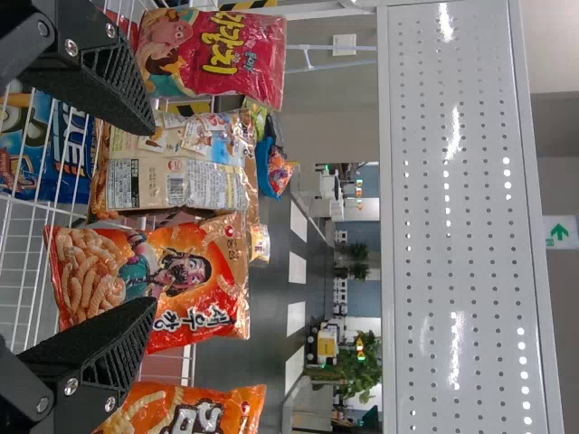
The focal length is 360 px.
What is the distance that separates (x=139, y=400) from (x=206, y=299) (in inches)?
5.10

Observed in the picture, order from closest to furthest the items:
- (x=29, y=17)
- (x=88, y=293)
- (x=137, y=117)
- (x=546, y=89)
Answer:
(x=29, y=17)
(x=137, y=117)
(x=88, y=293)
(x=546, y=89)

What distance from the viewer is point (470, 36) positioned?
482mm

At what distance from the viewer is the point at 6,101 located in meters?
0.44

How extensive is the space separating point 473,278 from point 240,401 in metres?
0.32

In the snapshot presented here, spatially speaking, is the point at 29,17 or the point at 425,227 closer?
the point at 29,17

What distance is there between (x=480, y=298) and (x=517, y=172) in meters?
0.16

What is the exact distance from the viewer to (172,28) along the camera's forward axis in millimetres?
470

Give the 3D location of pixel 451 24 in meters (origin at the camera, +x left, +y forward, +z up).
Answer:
(-0.219, 0.490, 0.264)

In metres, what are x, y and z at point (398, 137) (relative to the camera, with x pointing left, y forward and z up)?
(-0.140, 0.475, 0.103)

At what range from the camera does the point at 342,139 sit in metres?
2.12

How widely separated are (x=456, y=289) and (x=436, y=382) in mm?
110

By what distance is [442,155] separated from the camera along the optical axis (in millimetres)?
461

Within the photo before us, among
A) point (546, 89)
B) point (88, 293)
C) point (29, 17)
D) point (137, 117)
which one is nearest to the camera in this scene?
point (29, 17)

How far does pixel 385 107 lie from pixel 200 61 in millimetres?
252

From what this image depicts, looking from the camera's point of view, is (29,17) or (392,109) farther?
(392,109)

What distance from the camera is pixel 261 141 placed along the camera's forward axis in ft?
5.45

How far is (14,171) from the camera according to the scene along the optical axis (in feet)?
1.44

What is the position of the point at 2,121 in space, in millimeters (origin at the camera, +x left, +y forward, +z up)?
(358, 434, 115)

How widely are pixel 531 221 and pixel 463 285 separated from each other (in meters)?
0.11

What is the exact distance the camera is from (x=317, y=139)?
2.13m

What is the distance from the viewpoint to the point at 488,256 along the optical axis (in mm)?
428

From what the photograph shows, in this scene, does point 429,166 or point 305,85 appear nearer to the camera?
point 429,166
